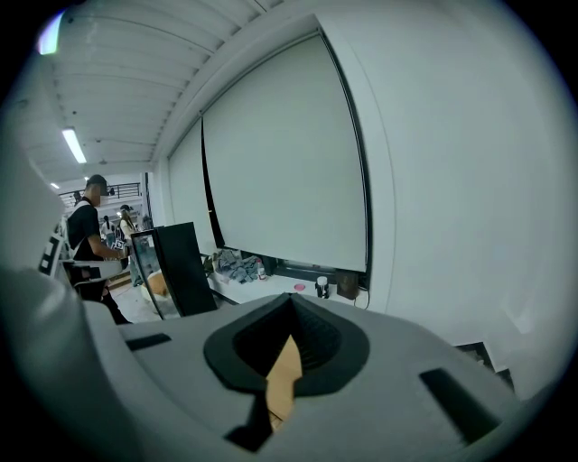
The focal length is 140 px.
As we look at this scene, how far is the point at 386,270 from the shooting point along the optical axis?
550 millimetres

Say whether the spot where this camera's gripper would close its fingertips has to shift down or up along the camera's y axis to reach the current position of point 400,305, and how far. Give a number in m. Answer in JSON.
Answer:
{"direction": "down", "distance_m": 0.344}

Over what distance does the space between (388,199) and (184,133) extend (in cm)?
296.3

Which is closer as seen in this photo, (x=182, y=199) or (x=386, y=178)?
(x=386, y=178)

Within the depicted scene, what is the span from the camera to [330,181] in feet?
2.53

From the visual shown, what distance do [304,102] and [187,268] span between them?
173.1 cm

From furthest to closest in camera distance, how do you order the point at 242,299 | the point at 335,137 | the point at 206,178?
1. the point at 206,178
2. the point at 242,299
3. the point at 335,137

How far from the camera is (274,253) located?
46.00 inches

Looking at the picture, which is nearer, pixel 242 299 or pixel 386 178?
pixel 386 178

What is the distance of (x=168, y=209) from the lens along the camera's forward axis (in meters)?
2.45

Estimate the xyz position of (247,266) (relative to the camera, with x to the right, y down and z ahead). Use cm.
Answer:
(-45.1, 41.1, 136.4)

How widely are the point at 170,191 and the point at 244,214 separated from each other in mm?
2645

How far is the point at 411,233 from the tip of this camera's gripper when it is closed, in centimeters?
64.2

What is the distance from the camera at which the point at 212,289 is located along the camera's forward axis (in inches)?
64.88

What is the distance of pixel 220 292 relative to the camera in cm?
153.1

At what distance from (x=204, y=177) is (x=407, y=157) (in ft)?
6.66

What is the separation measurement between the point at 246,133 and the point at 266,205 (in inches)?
27.93

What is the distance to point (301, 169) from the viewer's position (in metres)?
0.86

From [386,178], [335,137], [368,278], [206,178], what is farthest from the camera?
[206,178]

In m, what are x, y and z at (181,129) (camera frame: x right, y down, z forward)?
(-1.822, -1.661, 1.628)

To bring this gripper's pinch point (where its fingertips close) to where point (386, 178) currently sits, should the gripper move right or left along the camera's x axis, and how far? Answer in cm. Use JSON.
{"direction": "right", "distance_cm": 41.3}

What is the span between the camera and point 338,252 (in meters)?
0.83

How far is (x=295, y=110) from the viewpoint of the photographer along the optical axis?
0.78m

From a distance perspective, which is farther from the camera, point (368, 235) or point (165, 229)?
point (165, 229)

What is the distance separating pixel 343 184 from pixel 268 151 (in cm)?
63.1

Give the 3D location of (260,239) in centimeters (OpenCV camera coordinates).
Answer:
(-27.1, 11.0, 123.4)

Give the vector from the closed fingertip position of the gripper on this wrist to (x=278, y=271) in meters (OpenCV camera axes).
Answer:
(-0.108, 0.392, 1.241)
